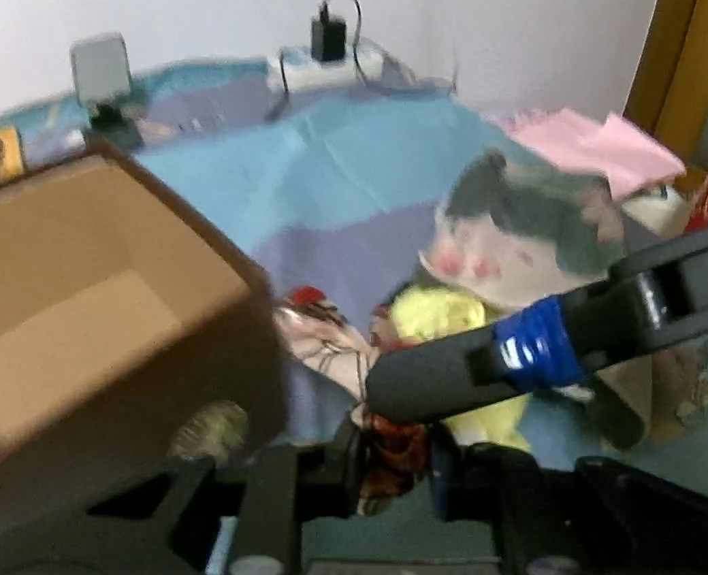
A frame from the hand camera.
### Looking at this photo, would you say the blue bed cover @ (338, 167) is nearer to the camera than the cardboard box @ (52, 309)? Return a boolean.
false

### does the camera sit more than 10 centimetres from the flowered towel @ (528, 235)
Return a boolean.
true

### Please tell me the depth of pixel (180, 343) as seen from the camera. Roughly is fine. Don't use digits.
eighteen centimetres

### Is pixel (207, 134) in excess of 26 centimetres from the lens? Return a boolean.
true

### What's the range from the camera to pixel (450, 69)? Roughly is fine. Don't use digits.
ninety-one centimetres

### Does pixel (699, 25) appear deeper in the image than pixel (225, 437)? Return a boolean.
true

